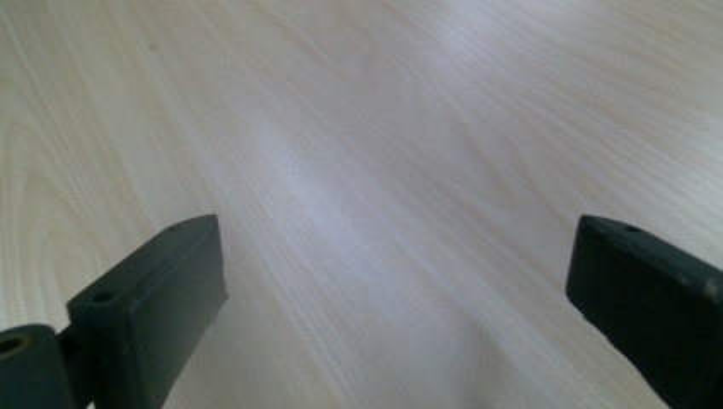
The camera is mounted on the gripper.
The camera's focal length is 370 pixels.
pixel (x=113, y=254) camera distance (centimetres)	15.3
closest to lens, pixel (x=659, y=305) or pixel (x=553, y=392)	pixel (x=659, y=305)
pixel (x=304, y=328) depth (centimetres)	13.7
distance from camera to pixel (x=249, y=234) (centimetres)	15.7
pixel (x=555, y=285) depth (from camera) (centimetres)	14.4
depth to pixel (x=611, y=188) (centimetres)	16.6
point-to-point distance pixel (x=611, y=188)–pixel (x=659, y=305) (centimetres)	11.5
